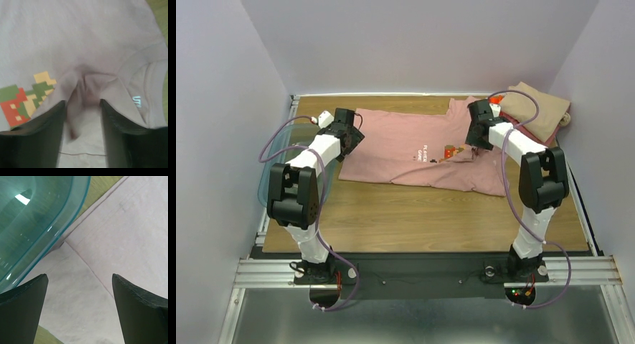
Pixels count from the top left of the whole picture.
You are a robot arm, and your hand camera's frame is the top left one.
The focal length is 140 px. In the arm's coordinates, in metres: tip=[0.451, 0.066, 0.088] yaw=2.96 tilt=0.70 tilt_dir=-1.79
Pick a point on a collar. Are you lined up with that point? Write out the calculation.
Collar: at (150, 80)
Where the gripper would land if lowered straight down: (83, 93)
Error right in the image ~ 0.099 m
Error up in the image ~ 0.013 m
Image right, in the arm's axes = (cos(yaw), sin(yaw)) = (cos(2.96), sin(2.96)) = (-0.984, 0.181)
Image up, in the arm's axes = (-sin(yaw), cos(yaw)) = (-0.181, -0.984)
Move = error right * image right + error up * image up = 0.099 * (-0.984, 0.181) + 0.013 * (-0.181, -0.984) = (-0.100, 0.005) m
New position = tip + move = (0.451, 0.066) + (-0.100, 0.005) = (0.351, 0.071) m
Length of the move = sqrt((-0.100)**2 + 0.005**2) = 0.100 m
Lined up (within 0.02 m)? 0.100 >= 0.02, so no
